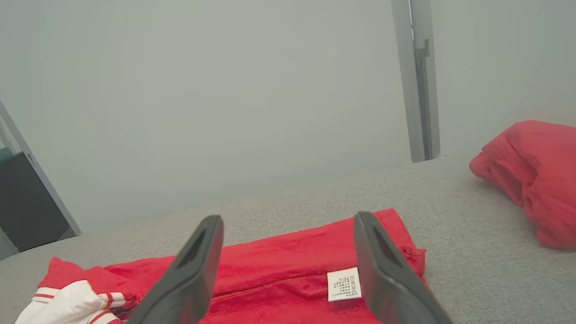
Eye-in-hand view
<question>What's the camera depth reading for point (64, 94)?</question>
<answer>Around 789 mm.</answer>
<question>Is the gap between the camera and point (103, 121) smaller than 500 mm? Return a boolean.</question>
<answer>False</answer>
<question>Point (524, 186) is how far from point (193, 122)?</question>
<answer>Around 675 mm.</answer>
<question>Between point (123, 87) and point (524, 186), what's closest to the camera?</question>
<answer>Point (524, 186).</answer>
